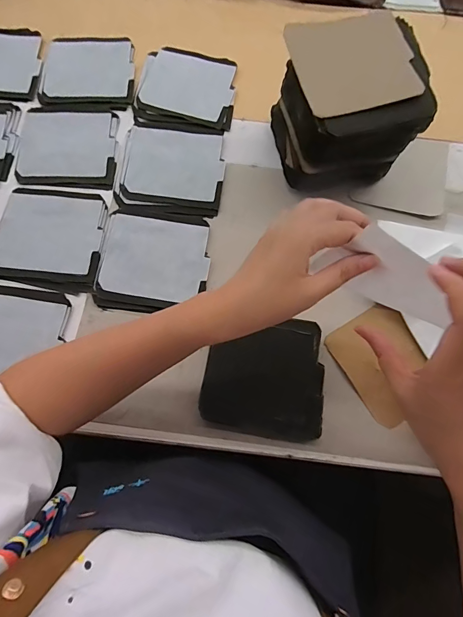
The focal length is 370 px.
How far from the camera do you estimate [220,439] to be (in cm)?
43.6

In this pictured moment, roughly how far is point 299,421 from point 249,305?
19.3 cm

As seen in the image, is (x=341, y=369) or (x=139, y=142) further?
(x=139, y=142)

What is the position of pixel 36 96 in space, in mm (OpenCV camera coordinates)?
(-290, -315, 532)

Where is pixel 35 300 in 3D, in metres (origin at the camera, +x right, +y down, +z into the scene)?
(-0.243, -0.010, 0.453)

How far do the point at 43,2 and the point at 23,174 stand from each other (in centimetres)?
31.6

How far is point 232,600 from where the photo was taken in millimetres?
243

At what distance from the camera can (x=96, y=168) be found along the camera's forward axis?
50.5cm

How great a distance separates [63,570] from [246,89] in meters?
0.591

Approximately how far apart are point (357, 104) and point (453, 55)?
1.100 feet

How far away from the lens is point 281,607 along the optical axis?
25.1 cm

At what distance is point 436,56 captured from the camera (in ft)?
1.815

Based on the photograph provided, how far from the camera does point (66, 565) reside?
0.223m

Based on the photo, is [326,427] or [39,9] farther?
[39,9]

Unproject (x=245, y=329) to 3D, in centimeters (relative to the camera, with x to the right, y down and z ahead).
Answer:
(1.1, 1.6, 28.7)

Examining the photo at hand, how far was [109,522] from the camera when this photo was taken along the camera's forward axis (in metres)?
0.262

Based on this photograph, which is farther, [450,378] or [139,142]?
[139,142]

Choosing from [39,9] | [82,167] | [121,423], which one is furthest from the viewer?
[39,9]

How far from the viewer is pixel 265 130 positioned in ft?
1.728

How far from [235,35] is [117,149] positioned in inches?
10.62

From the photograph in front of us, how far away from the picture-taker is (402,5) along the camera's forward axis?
584 millimetres

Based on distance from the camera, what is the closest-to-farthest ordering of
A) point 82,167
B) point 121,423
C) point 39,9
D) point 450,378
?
point 450,378 < point 121,423 < point 82,167 < point 39,9

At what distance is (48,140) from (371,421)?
0.567 metres
